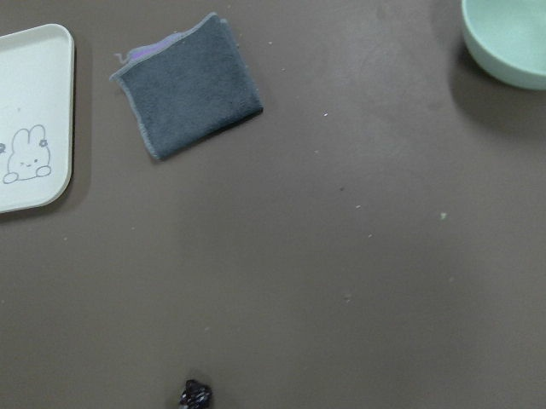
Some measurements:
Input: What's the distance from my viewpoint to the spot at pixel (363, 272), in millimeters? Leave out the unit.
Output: 329
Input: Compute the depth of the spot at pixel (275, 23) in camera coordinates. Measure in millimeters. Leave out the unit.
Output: 409
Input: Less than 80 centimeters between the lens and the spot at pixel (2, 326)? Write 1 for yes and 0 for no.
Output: 1
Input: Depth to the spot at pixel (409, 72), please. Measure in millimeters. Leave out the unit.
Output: 364
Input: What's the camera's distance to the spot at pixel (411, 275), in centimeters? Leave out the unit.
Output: 32.1
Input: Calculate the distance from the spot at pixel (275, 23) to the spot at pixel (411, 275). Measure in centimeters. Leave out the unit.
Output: 28.3
